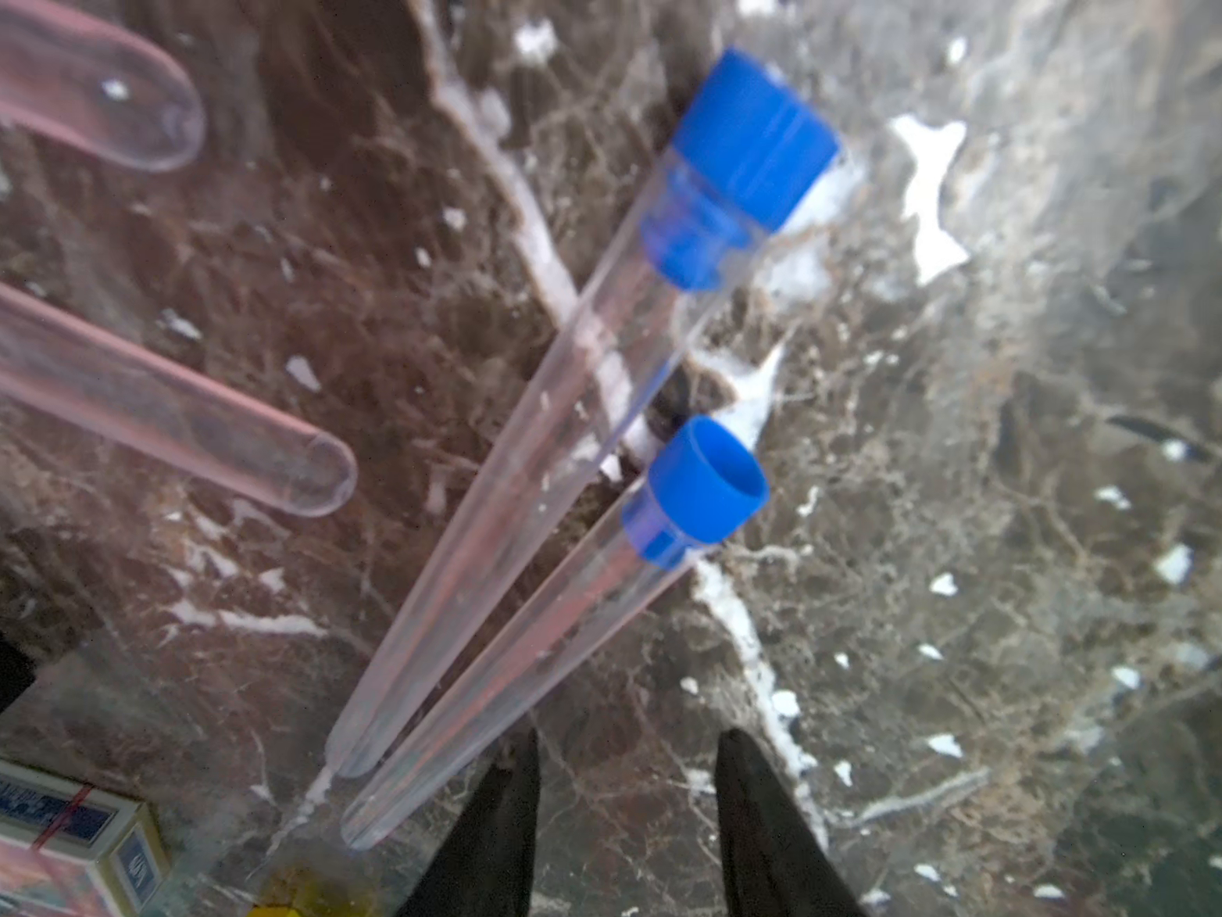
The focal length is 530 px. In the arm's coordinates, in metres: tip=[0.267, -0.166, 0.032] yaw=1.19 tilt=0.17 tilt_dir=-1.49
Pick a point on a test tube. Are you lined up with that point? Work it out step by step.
Test tube: at (22, 349)
Going straight down, the gripper lands at: (636, 657)
Gap right in the picture ≈ -0.102 m
Gap up in the picture ≈ 0.061 m
Picture right, in the arm's axes = (cos(yaw), sin(yaw)) = (cos(1.19), sin(1.19)) = (0.372, 0.928)
Picture up, in the arm's axes = (-sin(yaw), cos(yaw)) = (-0.928, 0.372)
Move = gap right · picture right + gap up · picture up = -0.102 · (0.372, 0.928) + 0.061 · (-0.928, 0.372) = (-0.095, -0.072) m
Goal = tip + move = (0.267, -0.166) + (-0.095, -0.072) = (0.172, -0.238) m
Length of the move = √((-0.095)² + (-0.072)²) = 0.119 m
Lined up (within 0.02 m)? 0.119 ≥ 0.02, so no
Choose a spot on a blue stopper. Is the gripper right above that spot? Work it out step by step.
Blue stopper: at (705, 490)
Going straight down, the gripper lands at: (636, 657)
Gap right in the picture ≈ 0.011 m
Gap up in the picture ≈ 0.050 m
Picture right, in the arm's axes = (cos(yaw), sin(yaw)) = (cos(1.19), sin(1.19)) = (0.372, 0.928)
Picture up, in the arm's axes = (-sin(yaw), cos(yaw)) = (-0.928, 0.372)
Move = gap right · picture right + gap up · picture up = 0.011 · (0.372, 0.928) + 0.050 · (-0.928, 0.372) = (-0.042, 0.029) m
Goal = tip + move = (0.267, -0.166) + (-0.042, 0.029) = (0.225, -0.137) m
Length of the move = √((-0.042)² + 0.029²) = 0.051 m
Lined up (within 0.02 m)? 0.051 ≥ 0.02, so no
